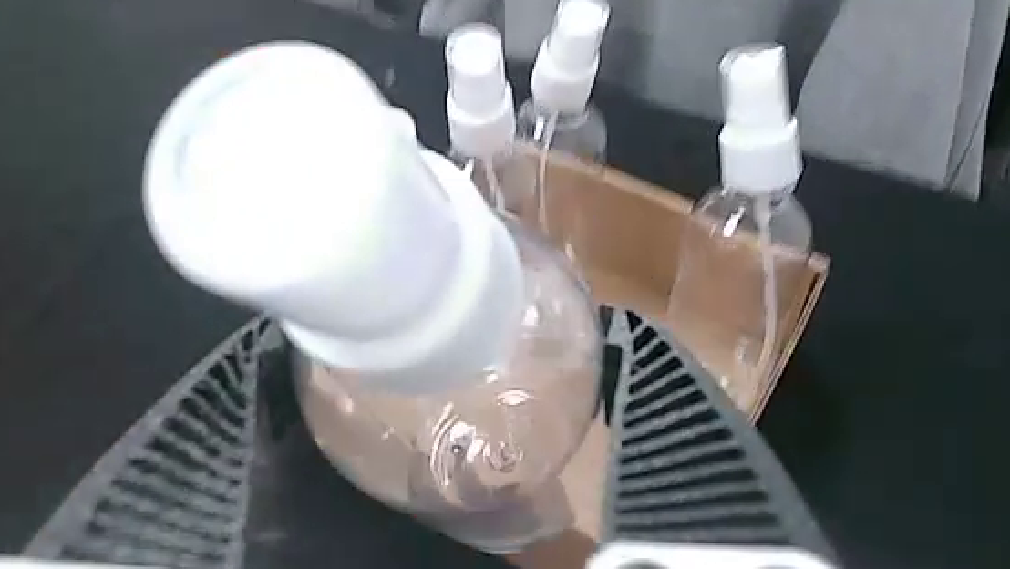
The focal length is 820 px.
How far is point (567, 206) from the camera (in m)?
0.380
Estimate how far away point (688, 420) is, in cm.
10.0
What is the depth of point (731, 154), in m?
0.271
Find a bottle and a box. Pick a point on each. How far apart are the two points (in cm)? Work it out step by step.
Bottle: at (744, 256), depth: about 28.4 cm
Box: at (631, 219), depth: about 36.9 cm
Offset in the image plane: about 2.0 cm
Depth offset = 36.9 - 28.4 = 8.5 cm
Straight-line distance = sqrt(offset in the image plane^2 + depth offset^2) = sqrt(2.0^2 + 8.5^2) = 8.7 cm
